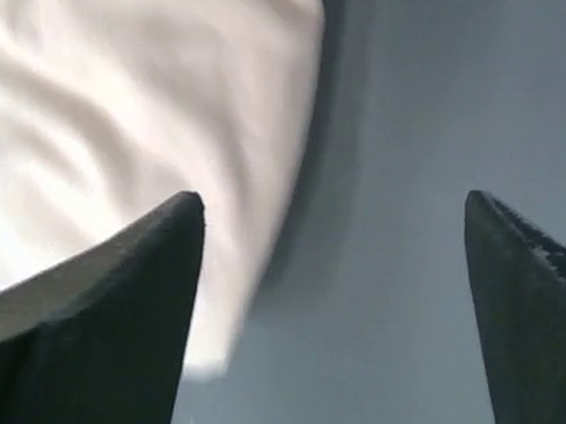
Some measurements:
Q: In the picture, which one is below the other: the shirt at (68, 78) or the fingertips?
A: the fingertips
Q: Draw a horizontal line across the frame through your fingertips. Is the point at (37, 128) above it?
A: yes
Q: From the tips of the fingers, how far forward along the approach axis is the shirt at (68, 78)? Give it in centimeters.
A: 7.0
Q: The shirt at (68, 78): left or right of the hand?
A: left
